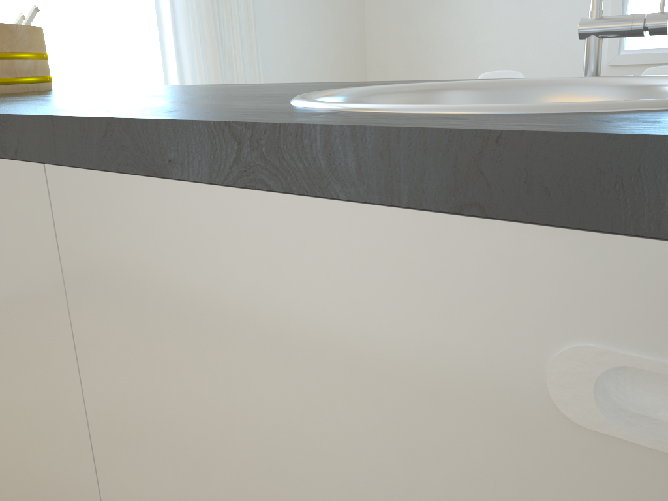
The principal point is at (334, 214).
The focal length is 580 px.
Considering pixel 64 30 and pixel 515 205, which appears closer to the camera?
pixel 515 205

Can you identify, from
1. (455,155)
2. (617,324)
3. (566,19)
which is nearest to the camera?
(617,324)

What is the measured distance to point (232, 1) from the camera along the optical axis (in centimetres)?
346

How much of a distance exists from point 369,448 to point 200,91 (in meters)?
0.64

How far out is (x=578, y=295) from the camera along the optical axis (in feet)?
0.81

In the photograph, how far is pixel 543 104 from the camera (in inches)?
12.5

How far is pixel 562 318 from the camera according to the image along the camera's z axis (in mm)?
255

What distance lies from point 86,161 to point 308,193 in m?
0.22

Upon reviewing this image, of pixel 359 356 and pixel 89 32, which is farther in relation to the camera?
pixel 89 32

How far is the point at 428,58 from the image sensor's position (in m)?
4.52

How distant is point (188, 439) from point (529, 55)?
413 cm

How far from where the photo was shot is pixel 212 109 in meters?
0.45

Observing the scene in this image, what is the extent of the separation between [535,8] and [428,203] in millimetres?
4179

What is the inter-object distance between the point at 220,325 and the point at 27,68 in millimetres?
1075

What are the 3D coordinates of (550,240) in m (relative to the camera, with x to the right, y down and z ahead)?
(0.09, 0.01, 0.25)

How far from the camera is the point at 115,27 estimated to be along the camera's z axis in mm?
3056

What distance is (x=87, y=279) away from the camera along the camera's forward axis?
1.60 feet

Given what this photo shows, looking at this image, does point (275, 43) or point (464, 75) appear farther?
point (464, 75)

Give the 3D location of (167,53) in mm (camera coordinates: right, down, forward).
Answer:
(-915, -880, 3169)

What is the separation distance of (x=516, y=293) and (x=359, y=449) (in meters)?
0.15

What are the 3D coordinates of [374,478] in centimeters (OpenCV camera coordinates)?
(2, 16, 34)

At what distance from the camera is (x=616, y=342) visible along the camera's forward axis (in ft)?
0.80

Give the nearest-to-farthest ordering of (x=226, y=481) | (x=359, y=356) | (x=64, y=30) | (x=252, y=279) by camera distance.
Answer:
(x=359, y=356), (x=252, y=279), (x=226, y=481), (x=64, y=30)
